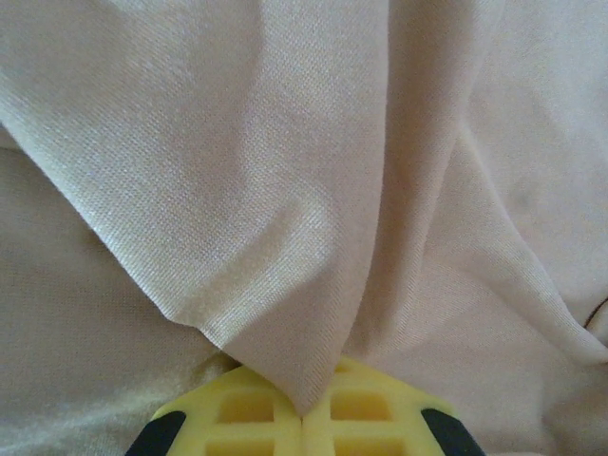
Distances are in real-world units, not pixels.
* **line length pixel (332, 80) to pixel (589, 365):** 137 millimetres
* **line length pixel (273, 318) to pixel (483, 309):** 73 millimetres
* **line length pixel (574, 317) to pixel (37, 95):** 162 millimetres
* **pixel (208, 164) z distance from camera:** 63 millimetres
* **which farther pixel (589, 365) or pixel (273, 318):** pixel (589, 365)
